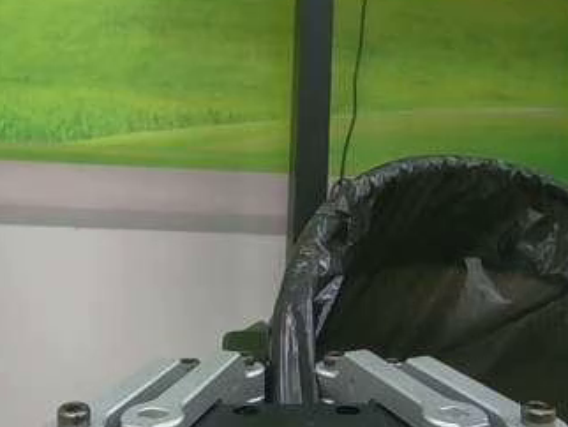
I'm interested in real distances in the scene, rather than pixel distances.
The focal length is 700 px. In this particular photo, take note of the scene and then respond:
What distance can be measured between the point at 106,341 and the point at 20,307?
0.400ft

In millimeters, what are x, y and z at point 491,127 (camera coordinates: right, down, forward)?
(302, -126, 1030)

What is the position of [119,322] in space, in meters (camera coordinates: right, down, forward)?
(-0.222, 0.145, 0.924)

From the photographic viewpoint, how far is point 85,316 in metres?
0.917

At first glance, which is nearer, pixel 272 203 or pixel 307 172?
pixel 307 172

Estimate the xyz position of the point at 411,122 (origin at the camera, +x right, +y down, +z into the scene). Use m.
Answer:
(0.183, -0.132, 1.009)

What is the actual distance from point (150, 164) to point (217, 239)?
0.449ft

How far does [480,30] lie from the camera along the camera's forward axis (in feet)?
3.397

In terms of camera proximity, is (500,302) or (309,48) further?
(309,48)

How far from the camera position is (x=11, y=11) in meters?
0.917

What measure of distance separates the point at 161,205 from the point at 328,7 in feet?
1.122

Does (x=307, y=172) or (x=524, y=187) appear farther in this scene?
(x=307, y=172)

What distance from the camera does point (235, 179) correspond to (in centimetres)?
96.1

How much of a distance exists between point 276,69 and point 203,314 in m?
0.357

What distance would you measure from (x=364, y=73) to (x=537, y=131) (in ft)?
0.900

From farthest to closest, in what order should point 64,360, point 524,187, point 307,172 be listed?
1. point 64,360
2. point 307,172
3. point 524,187

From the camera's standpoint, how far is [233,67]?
967 millimetres

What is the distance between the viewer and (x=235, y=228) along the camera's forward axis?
95.8 cm

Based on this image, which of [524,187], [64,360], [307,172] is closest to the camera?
[524,187]

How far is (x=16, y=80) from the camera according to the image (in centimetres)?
91.4

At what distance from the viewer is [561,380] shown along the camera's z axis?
0.300m

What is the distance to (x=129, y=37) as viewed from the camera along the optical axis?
0.944 meters

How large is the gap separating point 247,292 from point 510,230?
2.247 feet
